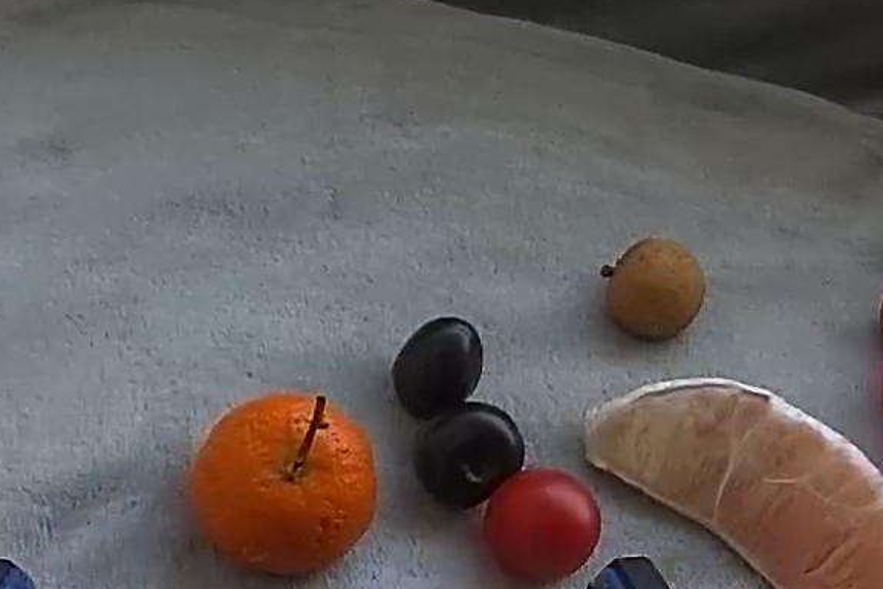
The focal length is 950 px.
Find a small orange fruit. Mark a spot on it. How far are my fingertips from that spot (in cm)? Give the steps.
Where the fingertips would meet: at (314, 574), depth ≈ 13.1 cm
Small orange fruit: at (285, 465), depth ≈ 17.6 cm
Ahead = object depth − fingertip depth = 17.6 − 13.1 = 4.5 cm
Right of the fingertips ≈ -0.6 cm
Down from the fingertips ≈ -0.9 cm
Distance = √(ahead² + right² + down²) = √(4.5² + (-0.6)² + (-0.9)²) = 4.6 cm
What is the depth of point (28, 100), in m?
0.289
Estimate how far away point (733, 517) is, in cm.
20.2
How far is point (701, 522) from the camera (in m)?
0.206
